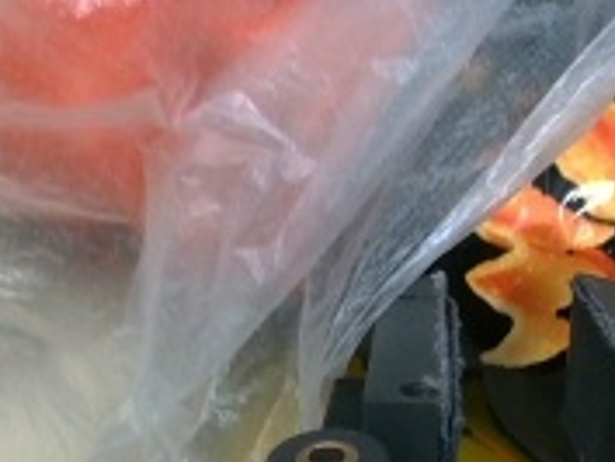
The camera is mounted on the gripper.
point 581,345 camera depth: 0.085 metres
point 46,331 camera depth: 0.177 metres
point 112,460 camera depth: 0.160 metres
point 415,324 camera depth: 0.088 metres
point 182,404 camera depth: 0.148 metres
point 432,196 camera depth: 0.102 metres
